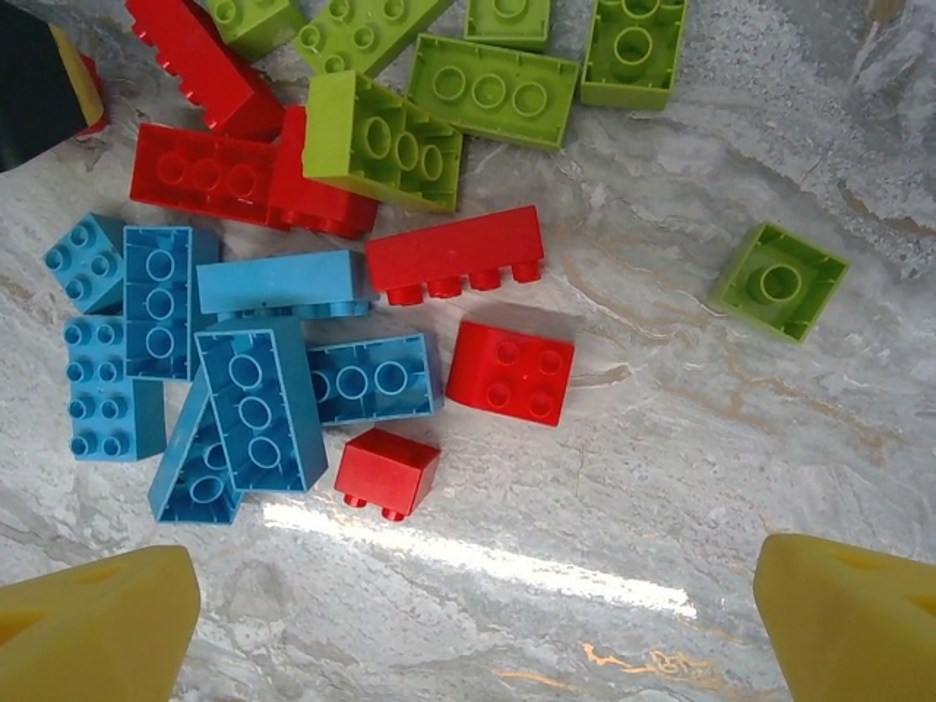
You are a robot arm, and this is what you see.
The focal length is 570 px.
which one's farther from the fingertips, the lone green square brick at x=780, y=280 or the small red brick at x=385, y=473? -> the lone green square brick
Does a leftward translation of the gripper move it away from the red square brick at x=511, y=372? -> yes
